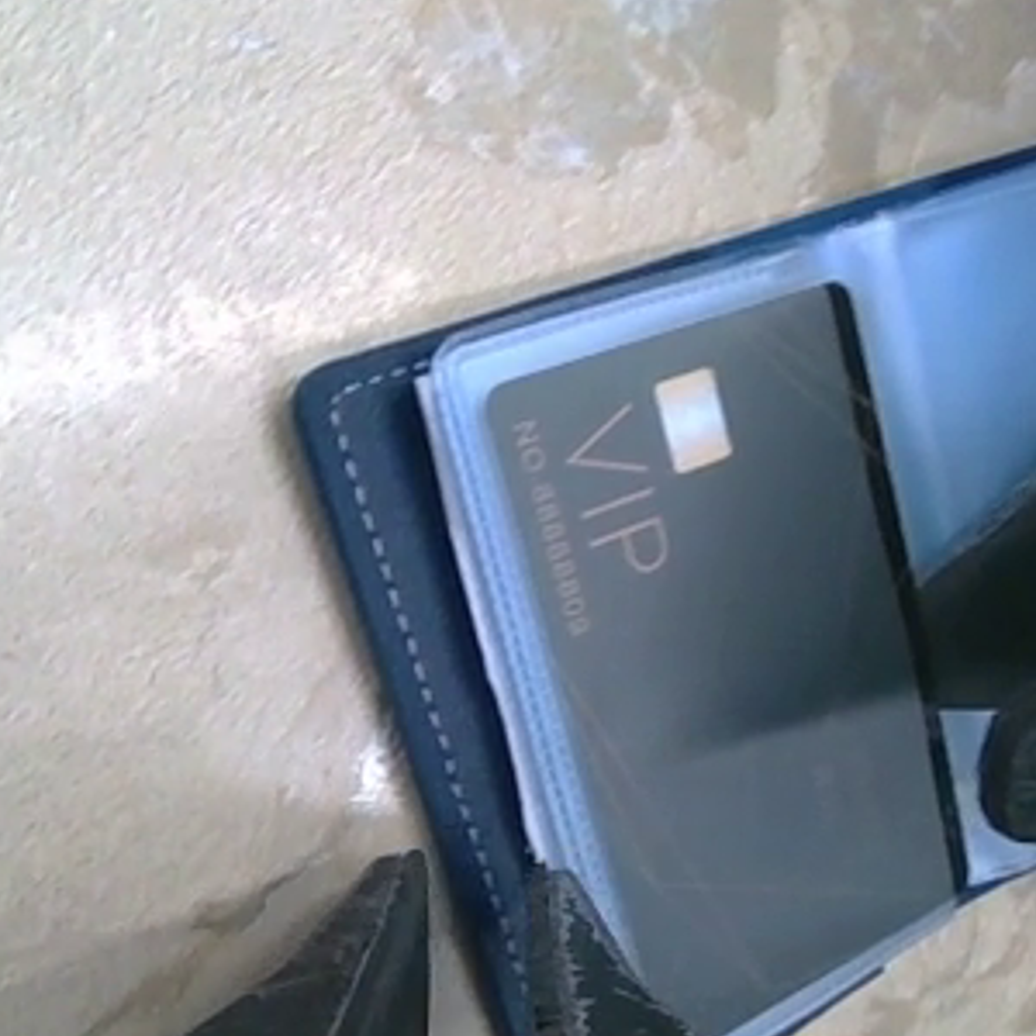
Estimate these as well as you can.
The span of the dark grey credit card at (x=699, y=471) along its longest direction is 8.4 centimeters.
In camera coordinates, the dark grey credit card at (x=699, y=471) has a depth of 16.2 centimeters.
